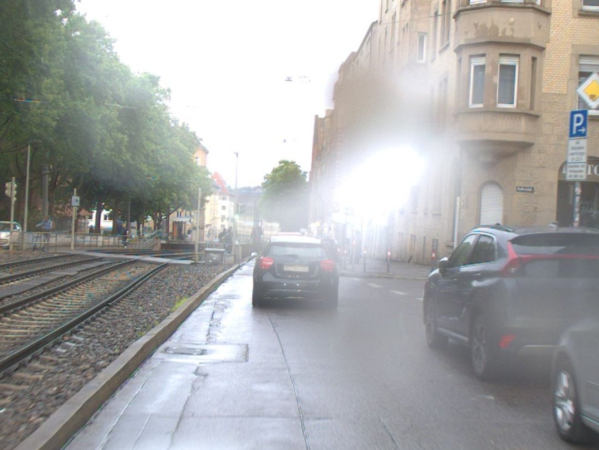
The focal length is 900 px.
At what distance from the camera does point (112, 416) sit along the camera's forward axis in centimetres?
733

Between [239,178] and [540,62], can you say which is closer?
[540,62]

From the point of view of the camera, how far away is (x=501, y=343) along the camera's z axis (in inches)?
365

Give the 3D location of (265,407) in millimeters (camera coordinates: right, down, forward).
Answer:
(-287, 1498, 7718)

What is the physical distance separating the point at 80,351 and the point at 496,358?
4914mm

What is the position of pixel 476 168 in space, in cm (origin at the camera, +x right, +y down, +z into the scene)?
(634, -193, 3228)

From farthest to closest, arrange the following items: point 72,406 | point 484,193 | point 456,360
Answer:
point 484,193 > point 456,360 > point 72,406

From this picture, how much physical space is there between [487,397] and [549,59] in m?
24.4

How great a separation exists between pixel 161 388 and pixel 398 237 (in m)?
42.6

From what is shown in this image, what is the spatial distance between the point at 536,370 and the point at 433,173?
3144cm

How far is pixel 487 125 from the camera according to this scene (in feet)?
100

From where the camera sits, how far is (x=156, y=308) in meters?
16.6

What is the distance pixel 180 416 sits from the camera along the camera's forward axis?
7.46m

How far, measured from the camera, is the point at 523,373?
9226mm

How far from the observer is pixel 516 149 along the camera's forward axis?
30934mm

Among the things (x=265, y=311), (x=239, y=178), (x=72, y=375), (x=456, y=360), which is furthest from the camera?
(x=239, y=178)

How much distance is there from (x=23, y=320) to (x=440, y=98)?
27.9m

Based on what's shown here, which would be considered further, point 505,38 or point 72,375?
point 505,38

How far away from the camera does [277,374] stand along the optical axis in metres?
9.58

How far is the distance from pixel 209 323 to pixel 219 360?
4.15 metres

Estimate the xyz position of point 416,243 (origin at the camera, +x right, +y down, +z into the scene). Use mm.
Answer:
(5762, 857, 44286)

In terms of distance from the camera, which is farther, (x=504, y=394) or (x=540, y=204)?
(x=540, y=204)

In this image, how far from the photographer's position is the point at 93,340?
11888mm
